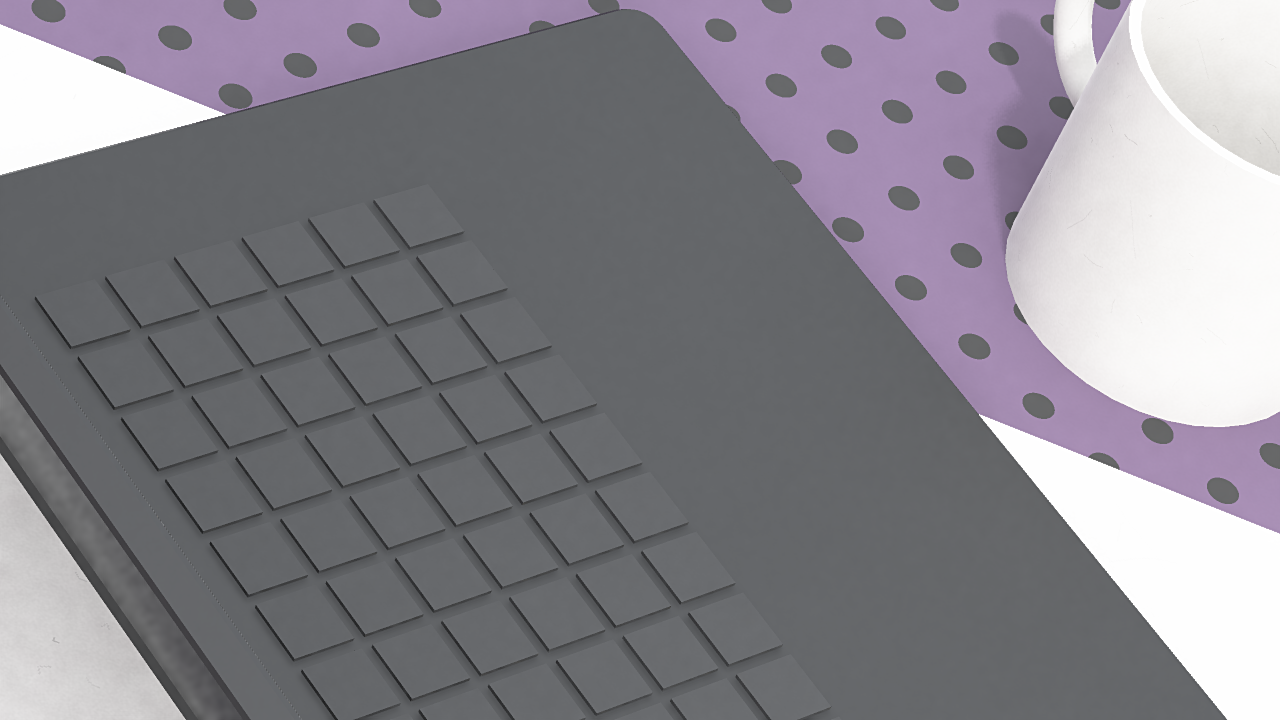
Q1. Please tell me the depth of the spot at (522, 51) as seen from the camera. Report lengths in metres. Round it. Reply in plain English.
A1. Close to 1.3 metres.

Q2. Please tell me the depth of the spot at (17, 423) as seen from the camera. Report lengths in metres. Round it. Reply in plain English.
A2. Close to 1.0 metres.

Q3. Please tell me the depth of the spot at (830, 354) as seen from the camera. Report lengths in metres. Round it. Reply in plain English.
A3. Close to 1.2 metres.

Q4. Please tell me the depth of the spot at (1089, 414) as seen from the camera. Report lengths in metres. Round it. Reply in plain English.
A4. Close to 1.3 metres.

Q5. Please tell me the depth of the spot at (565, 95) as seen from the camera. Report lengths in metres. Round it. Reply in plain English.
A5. Close to 1.3 metres.

